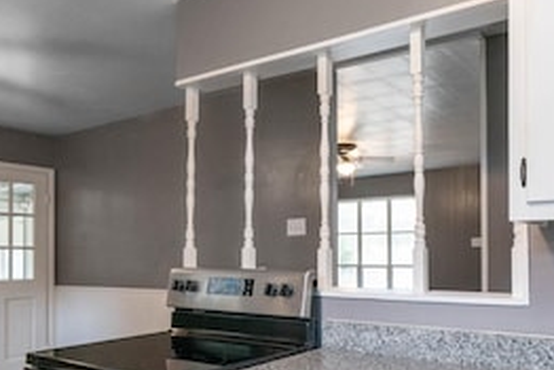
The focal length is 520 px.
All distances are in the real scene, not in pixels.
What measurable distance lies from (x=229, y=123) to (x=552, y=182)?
3.20 m

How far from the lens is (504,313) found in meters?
1.38

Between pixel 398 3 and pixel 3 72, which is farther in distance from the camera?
pixel 3 72

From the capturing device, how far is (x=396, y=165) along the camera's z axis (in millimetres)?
6317

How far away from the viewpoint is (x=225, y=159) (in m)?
4.08

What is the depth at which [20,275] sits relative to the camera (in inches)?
215

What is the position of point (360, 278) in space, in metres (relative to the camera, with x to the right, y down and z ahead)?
(1.15, 1.26, 6.64)

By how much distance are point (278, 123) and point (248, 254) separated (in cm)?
176

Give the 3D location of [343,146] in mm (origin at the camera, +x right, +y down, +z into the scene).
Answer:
(690, -334, 4994)

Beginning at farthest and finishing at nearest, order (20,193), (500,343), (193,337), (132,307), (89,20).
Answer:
1. (20,193)
2. (132,307)
3. (89,20)
4. (193,337)
5. (500,343)

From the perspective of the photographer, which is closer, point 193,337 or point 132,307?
point 193,337

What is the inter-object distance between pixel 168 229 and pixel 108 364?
119 inches

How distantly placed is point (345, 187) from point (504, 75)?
4750 millimetres

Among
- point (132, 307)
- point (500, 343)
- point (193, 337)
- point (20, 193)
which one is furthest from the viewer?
point (20, 193)

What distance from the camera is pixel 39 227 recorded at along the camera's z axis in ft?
18.5

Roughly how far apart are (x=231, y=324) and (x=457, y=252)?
4.03m

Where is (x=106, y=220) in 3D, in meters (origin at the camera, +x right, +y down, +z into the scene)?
(-1.46, 0.38, 5.18)

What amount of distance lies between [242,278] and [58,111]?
135 inches

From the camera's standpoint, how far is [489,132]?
2.48 metres

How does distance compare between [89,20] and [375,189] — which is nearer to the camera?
[89,20]

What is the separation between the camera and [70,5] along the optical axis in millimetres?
2838

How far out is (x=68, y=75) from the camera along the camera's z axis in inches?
154

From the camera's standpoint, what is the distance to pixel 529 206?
114 cm
